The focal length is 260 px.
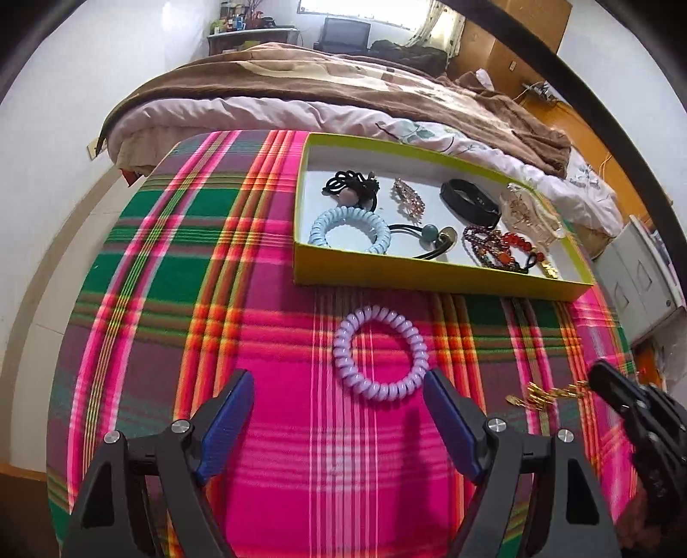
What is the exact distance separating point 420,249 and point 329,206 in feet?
0.25

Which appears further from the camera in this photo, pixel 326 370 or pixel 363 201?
pixel 363 201

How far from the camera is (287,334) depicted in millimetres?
139

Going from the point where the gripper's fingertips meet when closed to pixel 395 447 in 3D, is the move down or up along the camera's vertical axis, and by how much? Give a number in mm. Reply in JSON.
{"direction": "down", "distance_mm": 39}

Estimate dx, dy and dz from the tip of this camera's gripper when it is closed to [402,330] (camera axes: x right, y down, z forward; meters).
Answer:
(0.035, -0.018, 0.015)

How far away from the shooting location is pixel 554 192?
0.56m

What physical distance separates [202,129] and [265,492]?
648mm

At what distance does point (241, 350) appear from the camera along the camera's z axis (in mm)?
130

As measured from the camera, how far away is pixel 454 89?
120.0 cm

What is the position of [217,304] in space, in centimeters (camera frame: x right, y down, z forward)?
(-7.1, 0.2, 14.0)

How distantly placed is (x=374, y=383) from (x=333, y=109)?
0.58 metres

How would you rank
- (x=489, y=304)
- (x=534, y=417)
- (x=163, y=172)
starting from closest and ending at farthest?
(x=534, y=417)
(x=489, y=304)
(x=163, y=172)

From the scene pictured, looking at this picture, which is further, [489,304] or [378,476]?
[489,304]

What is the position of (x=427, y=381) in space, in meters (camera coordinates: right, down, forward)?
(0.040, 0.037, 0.112)

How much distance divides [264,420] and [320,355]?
4.5cm

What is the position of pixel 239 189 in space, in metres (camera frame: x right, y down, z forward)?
(-0.085, -0.094, 0.198)

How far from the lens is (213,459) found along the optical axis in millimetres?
67

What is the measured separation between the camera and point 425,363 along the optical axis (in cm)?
13.4

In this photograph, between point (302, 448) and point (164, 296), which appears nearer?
point (302, 448)

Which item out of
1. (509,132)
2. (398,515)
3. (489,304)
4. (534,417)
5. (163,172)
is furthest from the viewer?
(509,132)

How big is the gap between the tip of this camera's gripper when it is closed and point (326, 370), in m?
0.007

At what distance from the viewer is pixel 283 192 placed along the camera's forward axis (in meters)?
0.20

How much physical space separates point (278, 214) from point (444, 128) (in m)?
0.58

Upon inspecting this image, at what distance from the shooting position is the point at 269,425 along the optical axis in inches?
4.43

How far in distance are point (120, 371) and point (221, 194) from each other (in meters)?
0.16

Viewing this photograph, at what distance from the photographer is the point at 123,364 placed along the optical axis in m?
0.11

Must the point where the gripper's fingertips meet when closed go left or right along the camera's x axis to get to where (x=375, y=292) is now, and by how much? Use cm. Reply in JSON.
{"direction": "right", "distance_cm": 2.1}
